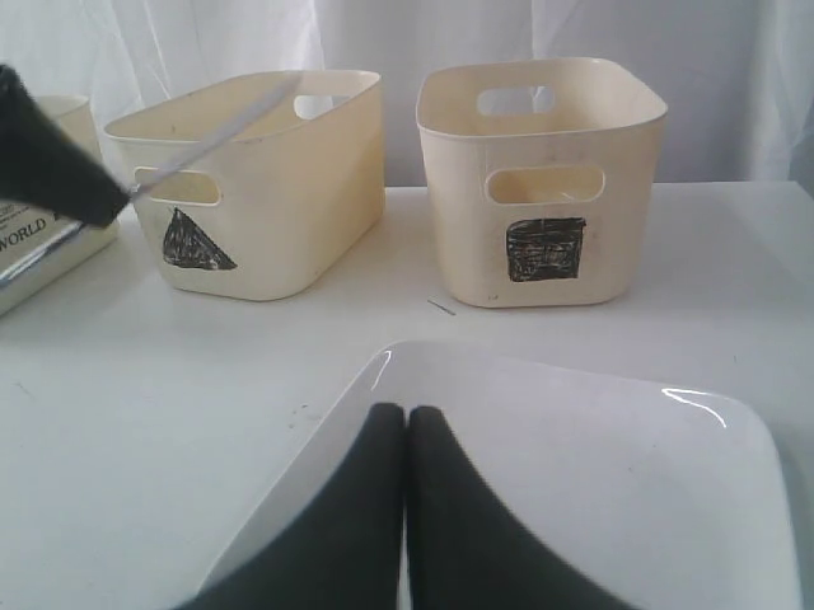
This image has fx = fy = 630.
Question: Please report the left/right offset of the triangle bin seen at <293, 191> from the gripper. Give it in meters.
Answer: left 0.081m

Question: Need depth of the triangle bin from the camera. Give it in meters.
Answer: 0.481m

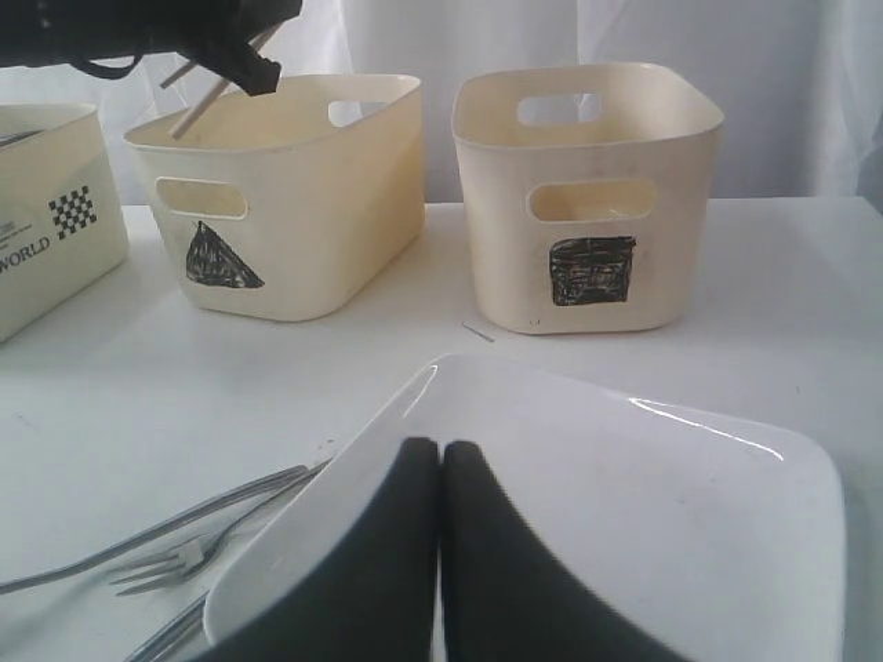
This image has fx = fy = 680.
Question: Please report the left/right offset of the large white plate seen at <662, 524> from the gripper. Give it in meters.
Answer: right 0.113m

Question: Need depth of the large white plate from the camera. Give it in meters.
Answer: 0.338m

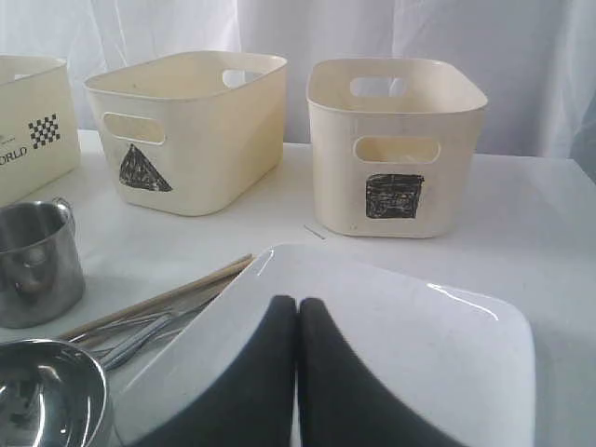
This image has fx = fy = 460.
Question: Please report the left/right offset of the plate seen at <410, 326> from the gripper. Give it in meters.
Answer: right 0.090m

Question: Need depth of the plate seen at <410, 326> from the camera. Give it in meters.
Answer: 0.354m

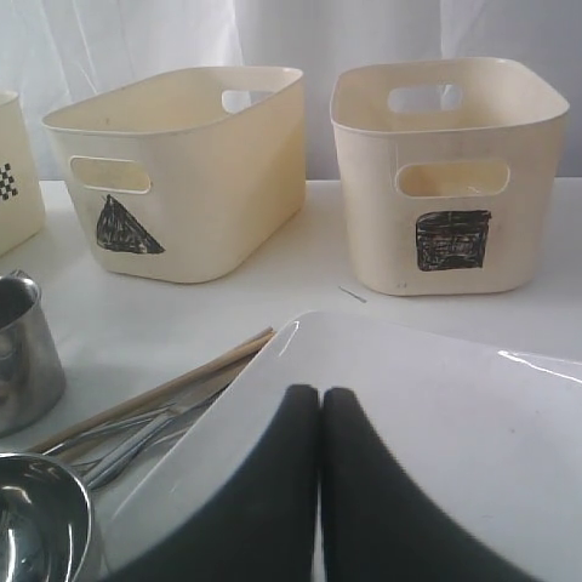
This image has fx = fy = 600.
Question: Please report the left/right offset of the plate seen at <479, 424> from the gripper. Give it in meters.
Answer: right 0.094m

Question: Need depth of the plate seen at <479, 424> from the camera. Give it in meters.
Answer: 0.341m

